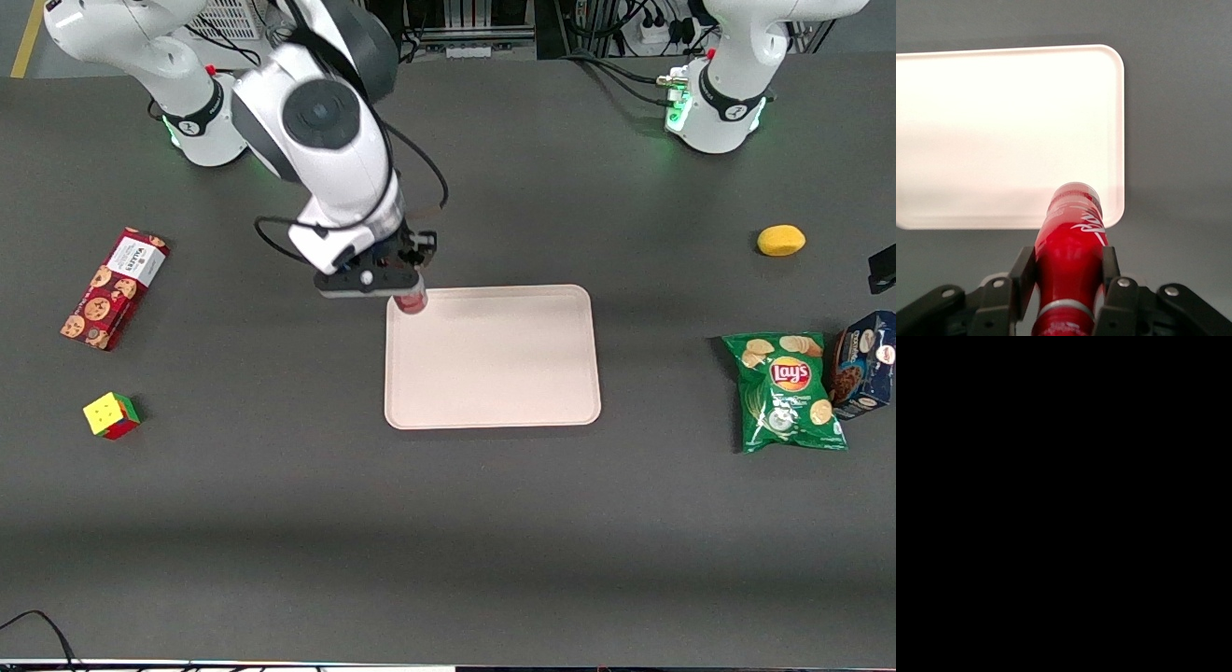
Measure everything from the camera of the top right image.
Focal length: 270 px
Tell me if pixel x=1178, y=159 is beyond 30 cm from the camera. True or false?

true

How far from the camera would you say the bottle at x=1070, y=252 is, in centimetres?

15.6

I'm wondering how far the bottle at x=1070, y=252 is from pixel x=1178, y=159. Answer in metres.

0.299

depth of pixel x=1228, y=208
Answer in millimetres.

402

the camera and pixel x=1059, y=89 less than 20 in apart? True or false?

true

